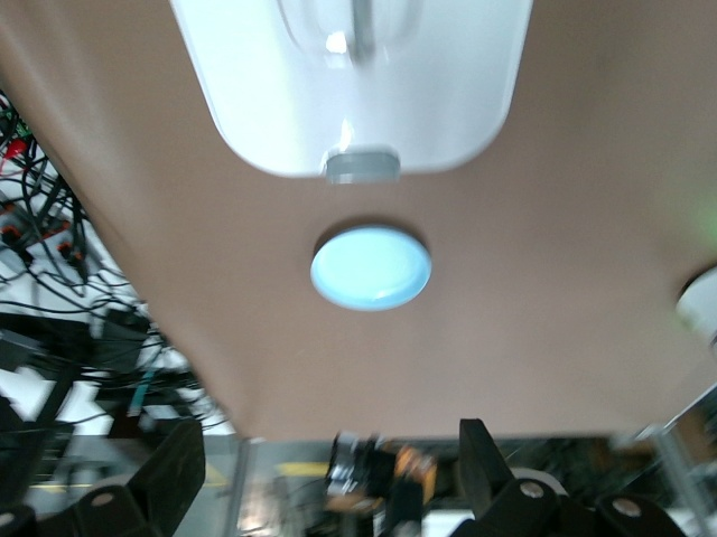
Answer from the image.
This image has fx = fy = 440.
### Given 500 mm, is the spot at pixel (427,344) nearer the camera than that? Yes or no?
no

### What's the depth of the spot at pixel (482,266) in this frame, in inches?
27 in

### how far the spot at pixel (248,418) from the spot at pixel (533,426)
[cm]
77 cm

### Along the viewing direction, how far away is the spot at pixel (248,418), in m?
1.14 m

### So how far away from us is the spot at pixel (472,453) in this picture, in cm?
13 cm

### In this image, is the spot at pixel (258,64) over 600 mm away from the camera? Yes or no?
no

